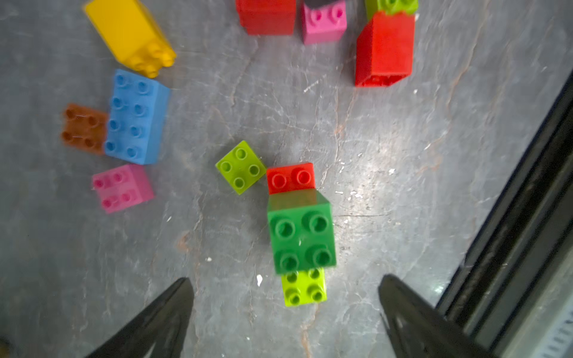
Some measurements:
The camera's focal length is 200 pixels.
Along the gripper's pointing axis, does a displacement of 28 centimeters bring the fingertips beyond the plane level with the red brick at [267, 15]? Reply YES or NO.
YES
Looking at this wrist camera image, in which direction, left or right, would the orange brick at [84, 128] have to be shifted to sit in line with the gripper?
Right
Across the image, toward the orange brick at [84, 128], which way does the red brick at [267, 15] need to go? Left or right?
Left
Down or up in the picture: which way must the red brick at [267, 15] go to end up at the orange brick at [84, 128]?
Down
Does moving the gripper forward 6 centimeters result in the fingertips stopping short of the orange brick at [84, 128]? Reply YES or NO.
YES
